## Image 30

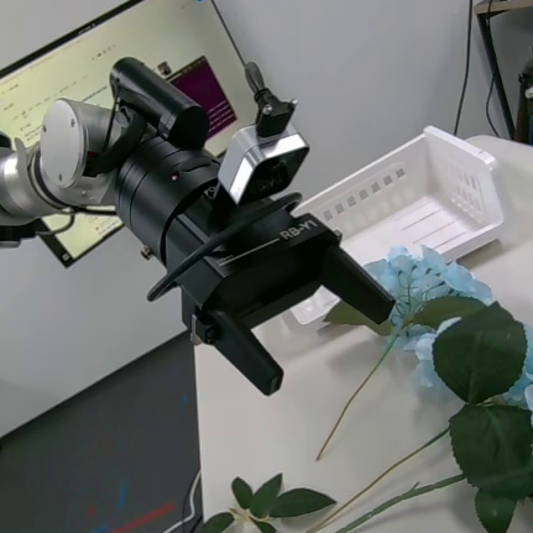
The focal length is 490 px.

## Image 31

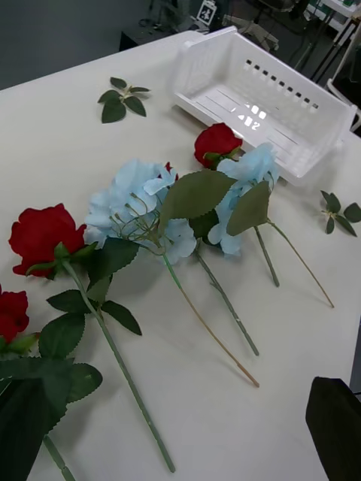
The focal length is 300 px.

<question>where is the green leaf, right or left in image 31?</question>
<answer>Left.</answer>
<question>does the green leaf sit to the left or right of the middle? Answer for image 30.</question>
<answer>Right.</answer>
